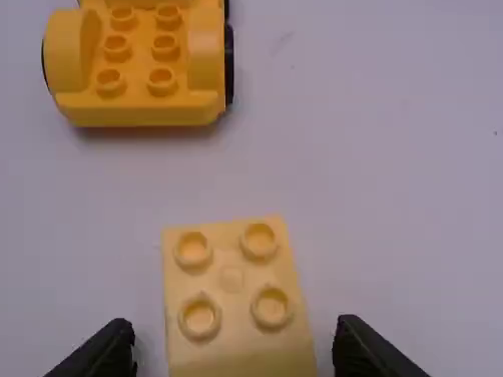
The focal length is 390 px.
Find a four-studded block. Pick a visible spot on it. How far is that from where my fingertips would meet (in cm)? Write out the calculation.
Where the fingertips would meet: at (236, 340), depth ≈ 9.5 cm
Four-studded block: at (232, 323), depth ≈ 8.8 cm
Ahead = object depth − fingertip depth = 8.8 − 9.5 = -0.7 cm
Right of the fingertips ≈ -0.1 cm
Down from the fingertips ≈ -0.6 cm
Total distance = √(ahead² + right² + down²) = √((-0.7)² + (-0.1)² + (-0.6)²) = 0.9 cm
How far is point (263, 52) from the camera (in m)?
0.16
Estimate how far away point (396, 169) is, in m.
0.13
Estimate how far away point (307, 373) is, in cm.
8.6
